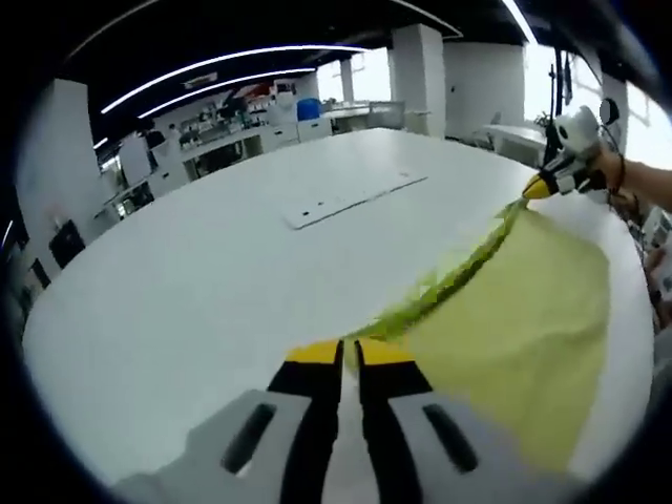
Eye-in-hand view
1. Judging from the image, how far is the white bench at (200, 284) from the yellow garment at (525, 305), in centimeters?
Going straight from the white bench at (200, 284) to the yellow garment at (525, 305) covers 36.5 centimeters.
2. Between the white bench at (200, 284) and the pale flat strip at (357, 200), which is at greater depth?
Between the white bench at (200, 284) and the pale flat strip at (357, 200), the more distant from the lens is the pale flat strip.
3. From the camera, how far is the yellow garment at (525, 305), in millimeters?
The camera is separated from the yellow garment at (525, 305) by 159 millimeters.
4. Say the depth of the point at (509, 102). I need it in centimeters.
The depth of the point at (509, 102) is 273.2 centimeters.
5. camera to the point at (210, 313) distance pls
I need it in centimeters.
The point at (210, 313) is at a depth of 19.6 centimeters.
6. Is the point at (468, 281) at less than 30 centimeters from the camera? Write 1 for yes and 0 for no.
1
